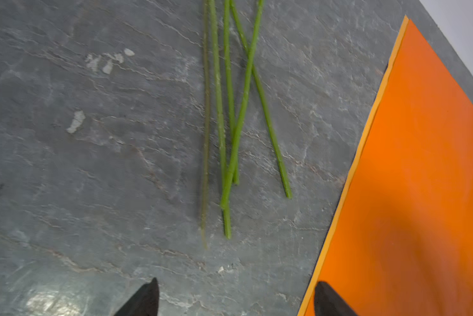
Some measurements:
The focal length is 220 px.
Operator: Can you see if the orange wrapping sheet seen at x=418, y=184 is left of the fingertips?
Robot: No.
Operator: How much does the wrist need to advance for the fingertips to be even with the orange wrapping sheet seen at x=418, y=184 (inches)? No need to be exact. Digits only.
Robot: 8
